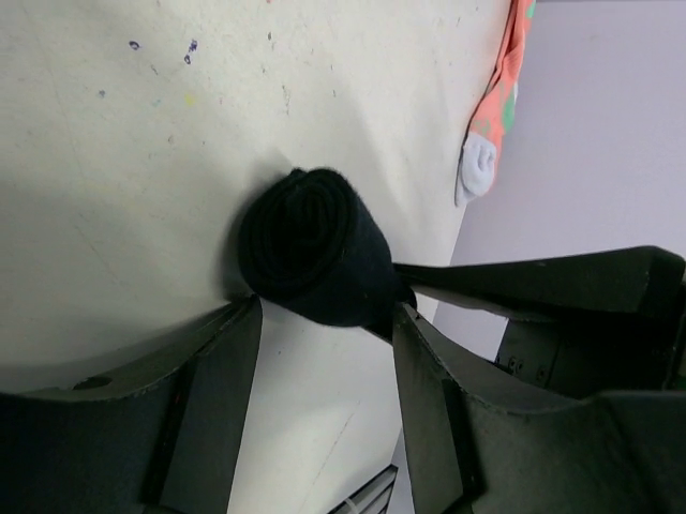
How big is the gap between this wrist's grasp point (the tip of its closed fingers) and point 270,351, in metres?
0.040

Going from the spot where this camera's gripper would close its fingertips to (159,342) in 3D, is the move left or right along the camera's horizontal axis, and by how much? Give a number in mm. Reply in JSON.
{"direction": "left", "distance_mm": 45}

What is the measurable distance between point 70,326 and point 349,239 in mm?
69

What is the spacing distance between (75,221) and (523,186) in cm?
57.0

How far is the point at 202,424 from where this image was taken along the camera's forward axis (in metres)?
0.092

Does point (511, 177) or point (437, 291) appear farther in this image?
point (511, 177)

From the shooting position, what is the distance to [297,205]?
0.120m

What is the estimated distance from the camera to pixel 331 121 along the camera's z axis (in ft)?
0.576

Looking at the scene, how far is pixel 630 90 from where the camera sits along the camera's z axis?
54.9 cm

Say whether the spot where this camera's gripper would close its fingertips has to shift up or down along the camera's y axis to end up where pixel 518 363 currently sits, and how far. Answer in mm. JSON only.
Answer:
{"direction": "down", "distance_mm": 27}

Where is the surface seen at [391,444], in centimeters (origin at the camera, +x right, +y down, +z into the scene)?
(5.8, 21.4, 48.3)

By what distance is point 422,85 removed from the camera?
0.270 meters

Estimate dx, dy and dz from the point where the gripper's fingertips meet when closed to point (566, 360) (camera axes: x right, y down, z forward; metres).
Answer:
(0.087, 0.018, 0.000)

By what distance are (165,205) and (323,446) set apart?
0.209 m

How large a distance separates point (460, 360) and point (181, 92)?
0.092 metres

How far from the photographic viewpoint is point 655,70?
545mm

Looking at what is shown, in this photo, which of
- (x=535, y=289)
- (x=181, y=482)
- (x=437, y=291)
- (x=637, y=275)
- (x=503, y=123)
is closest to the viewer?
(x=181, y=482)

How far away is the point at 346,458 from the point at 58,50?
31.8 cm

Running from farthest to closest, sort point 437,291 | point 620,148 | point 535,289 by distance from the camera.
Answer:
point 620,148, point 437,291, point 535,289

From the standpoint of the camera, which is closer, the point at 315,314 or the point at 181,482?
the point at 181,482

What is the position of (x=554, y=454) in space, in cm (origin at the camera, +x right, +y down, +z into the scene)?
(2.2, 2.0, 4.2)

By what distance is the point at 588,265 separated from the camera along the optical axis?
12.9cm

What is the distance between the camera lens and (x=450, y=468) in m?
0.069

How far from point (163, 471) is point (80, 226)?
0.172 ft

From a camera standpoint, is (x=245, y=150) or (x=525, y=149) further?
(x=525, y=149)

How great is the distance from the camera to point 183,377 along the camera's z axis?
0.083 m

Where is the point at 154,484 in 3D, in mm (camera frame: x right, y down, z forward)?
(-33, 39, 72)
